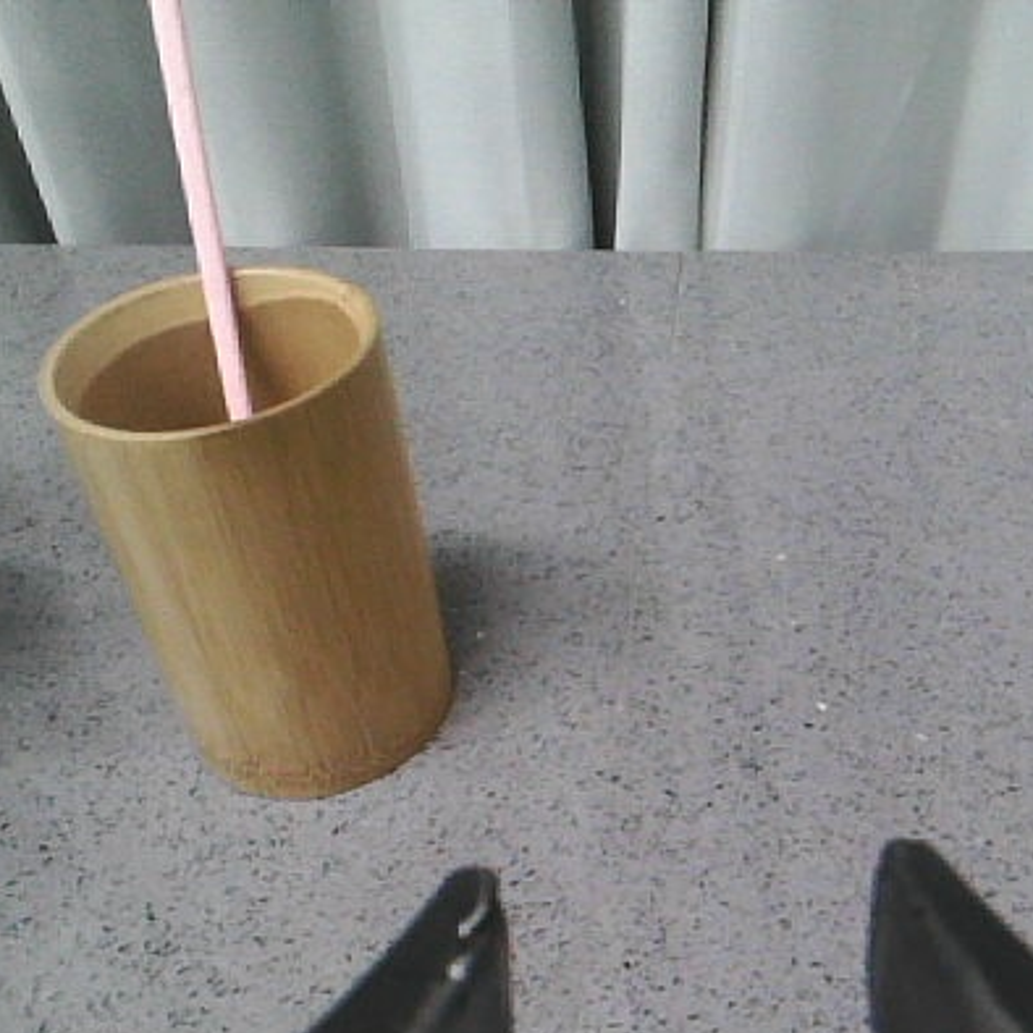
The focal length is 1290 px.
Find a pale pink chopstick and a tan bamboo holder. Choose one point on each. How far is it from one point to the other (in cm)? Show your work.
Pale pink chopstick: pixel (171, 85), depth ≈ 31.7 cm
Tan bamboo holder: pixel (263, 536), depth ≈ 30.9 cm
Gap across the image ≈ 11.3 cm
Depth gap = 31.7 - 30.9 = 0.8 cm
Total distance = √(gap across the image² + depth gap²) = √(11.3² + 0.8²) = 11.3 cm
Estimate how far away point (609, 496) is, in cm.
48.3
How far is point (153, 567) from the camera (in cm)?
31.6
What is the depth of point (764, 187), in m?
0.606
